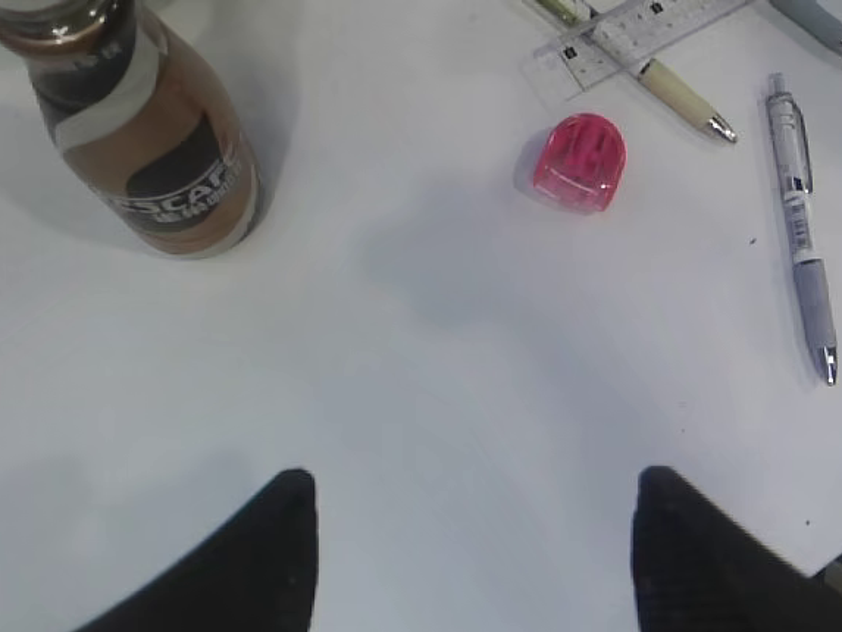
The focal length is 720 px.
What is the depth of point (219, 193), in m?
0.265
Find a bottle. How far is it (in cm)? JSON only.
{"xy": [141, 118], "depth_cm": 21.6}
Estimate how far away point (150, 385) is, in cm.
30.0
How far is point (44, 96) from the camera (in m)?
0.208
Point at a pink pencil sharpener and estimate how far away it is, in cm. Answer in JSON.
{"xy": [582, 162], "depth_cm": 32.0}
